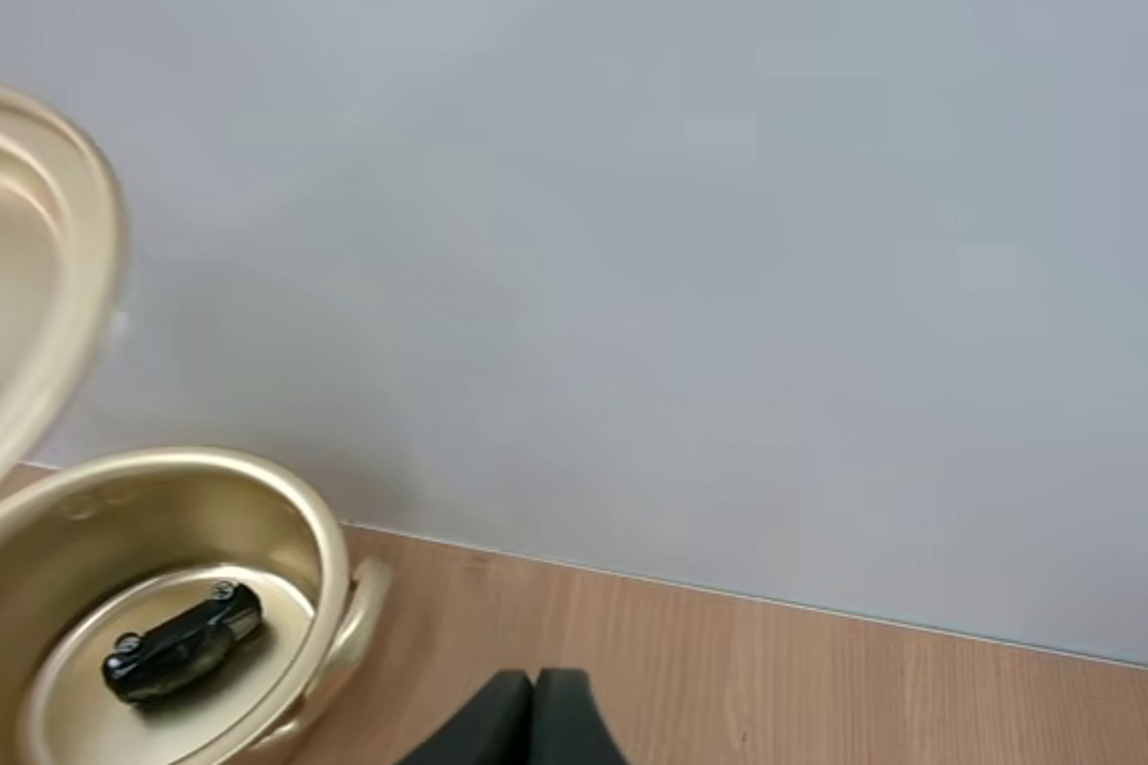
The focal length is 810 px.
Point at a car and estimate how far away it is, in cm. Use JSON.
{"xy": [178, 646], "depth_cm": 33.7}
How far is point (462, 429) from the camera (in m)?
0.347
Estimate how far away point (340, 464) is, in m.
0.384
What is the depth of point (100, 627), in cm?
36.2
